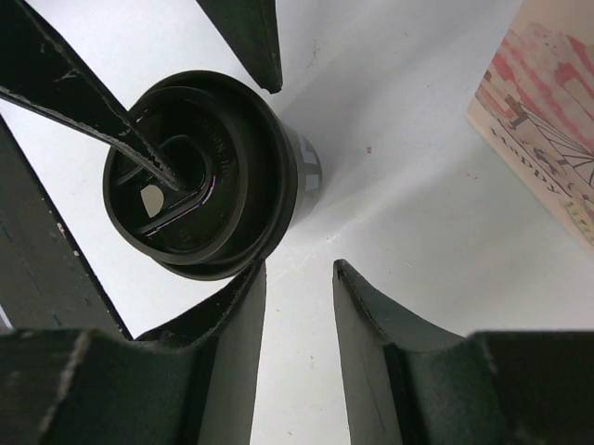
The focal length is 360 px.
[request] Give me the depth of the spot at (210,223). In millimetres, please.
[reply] 143
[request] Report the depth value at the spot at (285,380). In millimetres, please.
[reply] 259
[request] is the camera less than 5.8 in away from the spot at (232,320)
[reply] yes
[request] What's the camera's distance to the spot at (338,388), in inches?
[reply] 9.7
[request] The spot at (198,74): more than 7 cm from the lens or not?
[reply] yes
